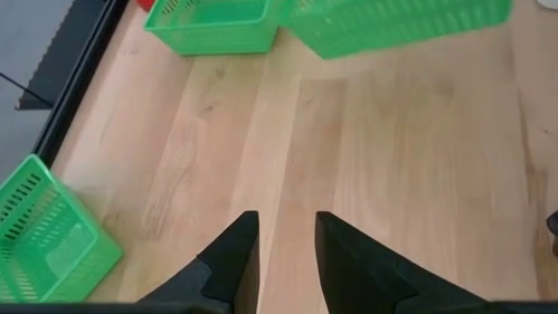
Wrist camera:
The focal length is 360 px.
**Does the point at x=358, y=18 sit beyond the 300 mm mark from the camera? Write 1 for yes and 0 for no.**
0

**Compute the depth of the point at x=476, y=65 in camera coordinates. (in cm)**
33.9

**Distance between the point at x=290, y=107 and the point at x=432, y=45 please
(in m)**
0.148

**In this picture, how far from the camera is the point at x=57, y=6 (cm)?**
225.6

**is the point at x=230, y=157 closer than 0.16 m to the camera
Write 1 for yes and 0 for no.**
0

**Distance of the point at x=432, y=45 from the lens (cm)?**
36.2

